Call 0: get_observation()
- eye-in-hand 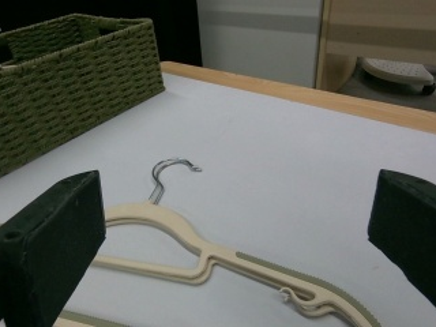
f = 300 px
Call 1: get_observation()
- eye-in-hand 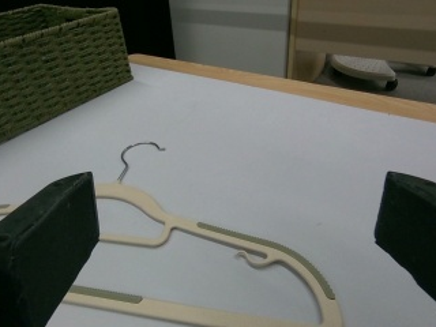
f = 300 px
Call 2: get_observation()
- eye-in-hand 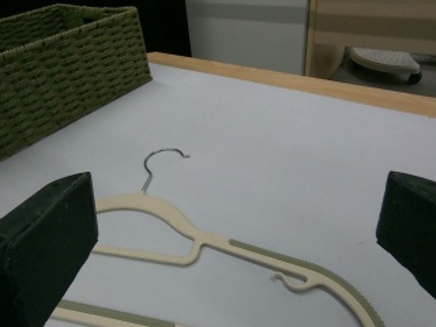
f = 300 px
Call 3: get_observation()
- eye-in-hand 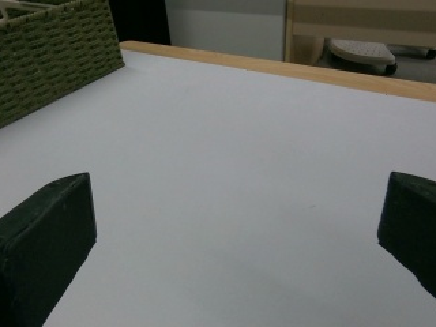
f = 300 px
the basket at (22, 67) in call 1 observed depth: 39.1 centimeters.
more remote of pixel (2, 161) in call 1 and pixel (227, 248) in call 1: Pixel (2, 161) in call 1.
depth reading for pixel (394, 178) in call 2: 8.6 centimeters.
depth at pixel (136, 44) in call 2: 48.3 centimeters.
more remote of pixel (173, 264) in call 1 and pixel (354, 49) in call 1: Pixel (354, 49) in call 1.
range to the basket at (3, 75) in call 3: 38.0 centimeters.
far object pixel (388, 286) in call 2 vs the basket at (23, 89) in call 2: The basket at (23, 89) in call 2.
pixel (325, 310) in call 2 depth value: 20.0 centimeters.
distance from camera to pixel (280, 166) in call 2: 31.8 centimeters.
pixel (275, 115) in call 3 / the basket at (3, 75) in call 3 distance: 35.9 centimeters.
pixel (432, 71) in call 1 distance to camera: 179.4 centimeters.
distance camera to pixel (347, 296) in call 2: 20.4 centimeters.
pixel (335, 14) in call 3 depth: 129.6 centimeters.
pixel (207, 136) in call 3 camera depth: 34.1 centimeters.
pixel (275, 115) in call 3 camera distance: 36.2 centimeters.
